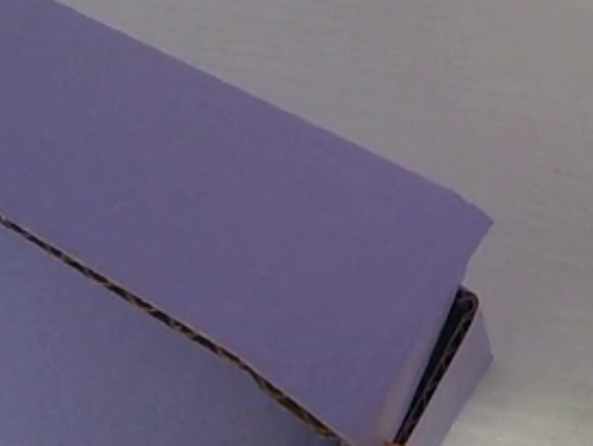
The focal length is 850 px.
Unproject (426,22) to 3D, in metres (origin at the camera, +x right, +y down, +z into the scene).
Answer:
(0.033, -0.050, 0.208)

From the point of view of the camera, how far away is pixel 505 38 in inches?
7.99

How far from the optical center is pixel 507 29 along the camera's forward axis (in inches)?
8.00

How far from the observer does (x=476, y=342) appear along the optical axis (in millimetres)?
192

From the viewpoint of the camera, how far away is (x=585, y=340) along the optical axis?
0.187 m

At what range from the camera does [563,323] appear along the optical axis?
0.189 meters

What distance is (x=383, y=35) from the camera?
0.210m

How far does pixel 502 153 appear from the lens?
7.82 inches

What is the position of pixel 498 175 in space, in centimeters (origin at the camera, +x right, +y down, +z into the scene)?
(4.8, -1.1, 19.8)

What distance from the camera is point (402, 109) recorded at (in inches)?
8.10

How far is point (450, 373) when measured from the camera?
190 mm
